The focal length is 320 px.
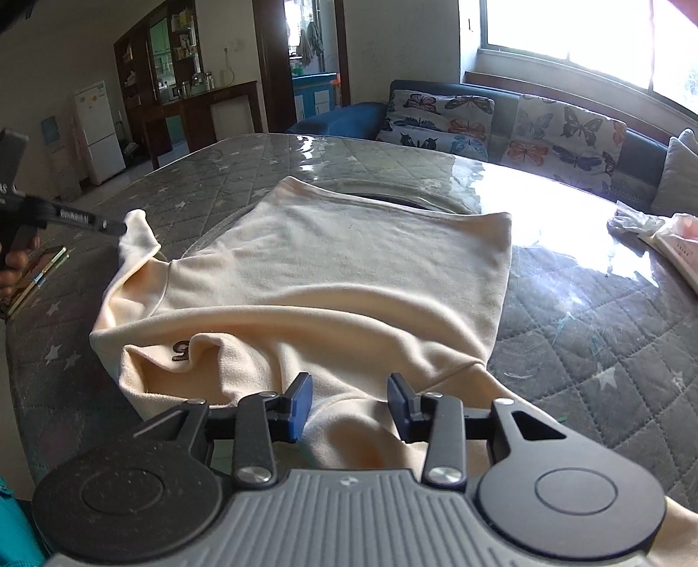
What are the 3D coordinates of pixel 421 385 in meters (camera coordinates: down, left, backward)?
(0.042, -0.037, -0.159)

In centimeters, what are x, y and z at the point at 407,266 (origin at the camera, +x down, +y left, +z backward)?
(-3.0, -5.0, -27.1)

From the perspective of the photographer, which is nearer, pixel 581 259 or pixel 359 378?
pixel 359 378

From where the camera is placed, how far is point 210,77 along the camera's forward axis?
2297 mm

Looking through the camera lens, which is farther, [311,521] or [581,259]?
[581,259]

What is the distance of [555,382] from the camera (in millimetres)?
174

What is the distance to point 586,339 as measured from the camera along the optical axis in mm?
195

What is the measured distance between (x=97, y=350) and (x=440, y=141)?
1.67 metres

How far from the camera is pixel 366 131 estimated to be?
5.206ft

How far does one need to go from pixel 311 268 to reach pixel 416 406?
0.648 feet

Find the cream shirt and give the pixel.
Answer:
[340, 279]

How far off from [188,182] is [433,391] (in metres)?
0.54

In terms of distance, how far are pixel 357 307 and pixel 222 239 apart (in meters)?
0.19

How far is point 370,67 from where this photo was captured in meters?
1.74

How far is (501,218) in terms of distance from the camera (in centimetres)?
28.6

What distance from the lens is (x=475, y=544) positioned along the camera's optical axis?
36mm

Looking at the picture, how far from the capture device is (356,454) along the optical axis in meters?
0.13
